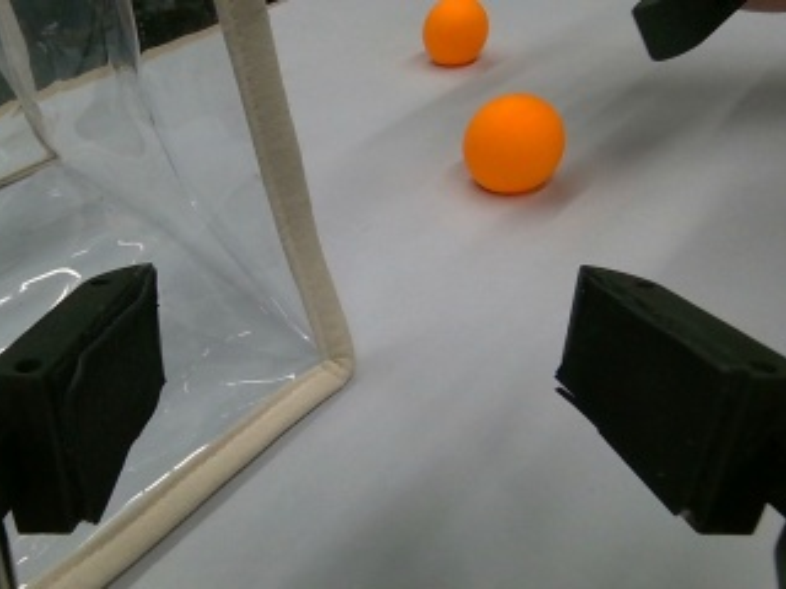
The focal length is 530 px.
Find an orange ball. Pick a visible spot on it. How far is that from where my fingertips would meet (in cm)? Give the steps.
Where the fingertips would meet: at (375, 325), depth ≈ 11.2 cm
Orange ball: at (517, 131), depth ≈ 20.6 cm
Ahead = object depth - fingertip depth = 20.6 - 11.2 = 9.4 cm
Right of the fingertips ≈ 6.4 cm
Down from the fingertips ≈ -7.0 cm
Distance = sqrt(ahead^2 + right^2 + down^2) = sqrt(9.4^2 + 6.4^2 + (-7.0)^2) = 13.4 cm
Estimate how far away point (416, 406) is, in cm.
15.3
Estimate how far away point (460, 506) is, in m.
0.13
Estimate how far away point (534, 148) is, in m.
0.21
